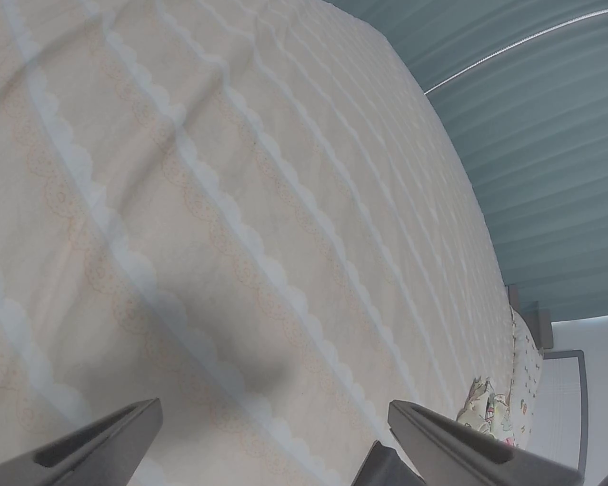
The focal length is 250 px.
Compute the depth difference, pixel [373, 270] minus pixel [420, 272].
-86mm.
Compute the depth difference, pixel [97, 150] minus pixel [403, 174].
-294mm.
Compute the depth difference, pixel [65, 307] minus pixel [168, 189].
-59mm.
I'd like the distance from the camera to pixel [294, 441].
147mm.
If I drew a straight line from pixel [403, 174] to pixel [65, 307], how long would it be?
460mm.
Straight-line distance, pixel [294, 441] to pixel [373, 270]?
187mm.
